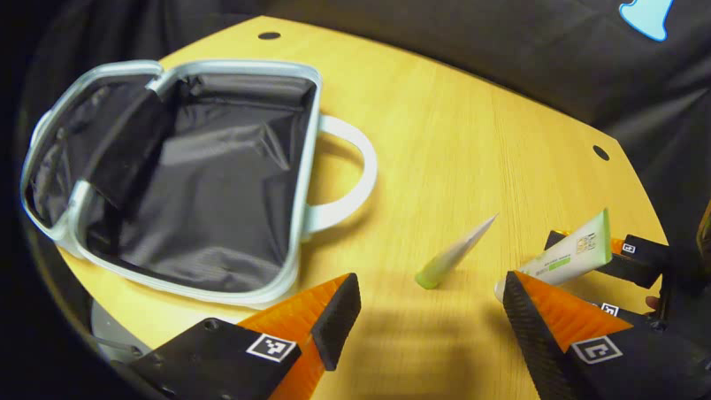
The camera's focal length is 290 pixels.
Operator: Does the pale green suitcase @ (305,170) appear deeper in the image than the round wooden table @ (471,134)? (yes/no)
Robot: no
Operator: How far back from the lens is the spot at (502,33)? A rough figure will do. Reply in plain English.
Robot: 44 cm, roughly.
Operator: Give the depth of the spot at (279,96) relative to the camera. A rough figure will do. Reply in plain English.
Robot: The camera is 35 cm from the spot at (279,96).
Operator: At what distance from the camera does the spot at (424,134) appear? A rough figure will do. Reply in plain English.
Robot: I'd estimate 40 cm.
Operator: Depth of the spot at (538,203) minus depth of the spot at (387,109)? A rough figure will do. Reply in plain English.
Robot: Depth difference is -9 cm.
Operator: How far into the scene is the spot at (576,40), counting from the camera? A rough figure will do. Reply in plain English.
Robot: Estimated at 37 cm.
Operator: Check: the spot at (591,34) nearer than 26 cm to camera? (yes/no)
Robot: no
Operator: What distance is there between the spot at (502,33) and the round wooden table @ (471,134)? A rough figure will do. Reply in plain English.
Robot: Close to 30 cm.
